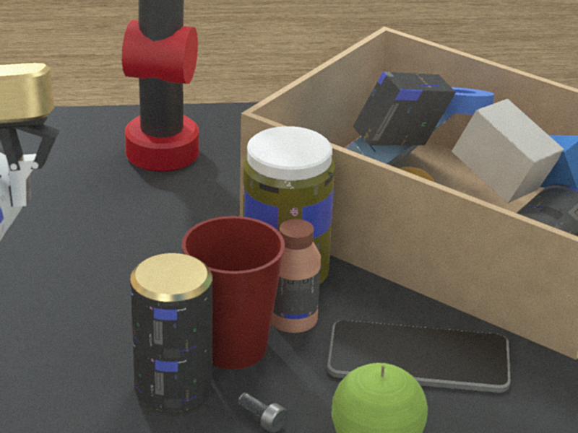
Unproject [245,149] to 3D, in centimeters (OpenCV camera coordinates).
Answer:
(-4.3, -6.6, 137.9)

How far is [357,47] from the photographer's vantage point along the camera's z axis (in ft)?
4.90

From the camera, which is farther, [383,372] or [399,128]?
[399,128]

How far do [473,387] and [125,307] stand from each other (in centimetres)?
32.9

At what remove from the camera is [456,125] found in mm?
1531

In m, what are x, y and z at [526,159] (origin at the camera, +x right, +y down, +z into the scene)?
(0.220, -0.052, 1.285)

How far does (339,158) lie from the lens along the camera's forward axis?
1.31 meters

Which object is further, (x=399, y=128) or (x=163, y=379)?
(x=399, y=128)

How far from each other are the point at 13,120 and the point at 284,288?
0.36 m

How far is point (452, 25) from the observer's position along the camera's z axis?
3.30m

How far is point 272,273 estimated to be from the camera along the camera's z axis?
1.17 metres

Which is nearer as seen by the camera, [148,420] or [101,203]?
[148,420]

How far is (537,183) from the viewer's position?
1.33 meters

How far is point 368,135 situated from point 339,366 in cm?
25.6

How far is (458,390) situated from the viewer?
3.942 feet

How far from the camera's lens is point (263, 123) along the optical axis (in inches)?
53.11

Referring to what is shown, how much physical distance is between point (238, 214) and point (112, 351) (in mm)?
254
